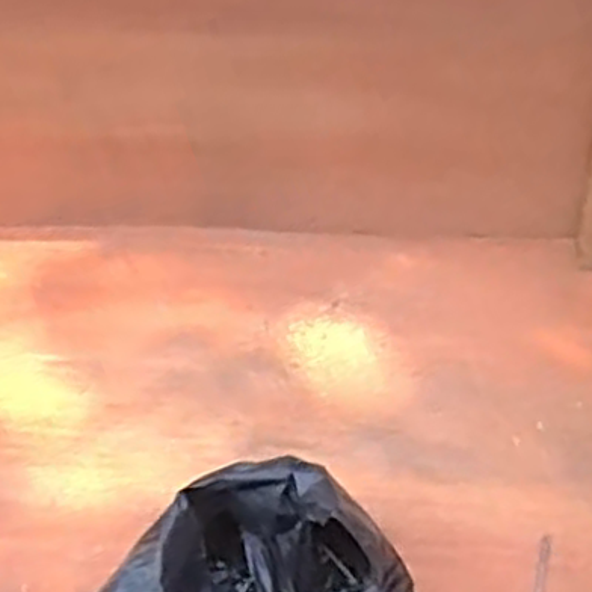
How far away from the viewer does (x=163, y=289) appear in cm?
86.2

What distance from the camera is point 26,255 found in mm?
912

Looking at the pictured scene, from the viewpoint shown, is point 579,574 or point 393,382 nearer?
point 579,574

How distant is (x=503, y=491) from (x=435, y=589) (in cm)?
8.9

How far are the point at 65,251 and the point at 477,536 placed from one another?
0.429 metres

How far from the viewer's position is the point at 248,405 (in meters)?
0.785

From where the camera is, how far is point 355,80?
2.609 feet

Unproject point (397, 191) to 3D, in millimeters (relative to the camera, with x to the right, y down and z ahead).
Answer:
(82, -84, 866)

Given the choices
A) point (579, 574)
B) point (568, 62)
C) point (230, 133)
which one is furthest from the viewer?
point (230, 133)

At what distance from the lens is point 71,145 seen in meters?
0.863

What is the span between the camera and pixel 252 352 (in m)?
0.814

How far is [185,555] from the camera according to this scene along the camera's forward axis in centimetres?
59.1

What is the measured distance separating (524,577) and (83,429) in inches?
13.13

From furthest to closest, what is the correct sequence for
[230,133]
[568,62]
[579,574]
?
[230,133]
[568,62]
[579,574]

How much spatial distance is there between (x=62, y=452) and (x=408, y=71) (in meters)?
0.375

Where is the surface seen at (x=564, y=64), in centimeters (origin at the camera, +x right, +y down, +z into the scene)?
(18.8, -16.2, 76.7)

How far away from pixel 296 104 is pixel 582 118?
211mm

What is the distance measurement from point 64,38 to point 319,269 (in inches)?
10.46

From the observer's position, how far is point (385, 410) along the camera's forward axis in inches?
30.51

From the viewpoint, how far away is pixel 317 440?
2.508 ft

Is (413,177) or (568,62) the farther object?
(413,177)

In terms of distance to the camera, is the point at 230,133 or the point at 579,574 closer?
the point at 579,574

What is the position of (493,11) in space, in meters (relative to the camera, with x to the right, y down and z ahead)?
(0.134, -0.193, 0.744)
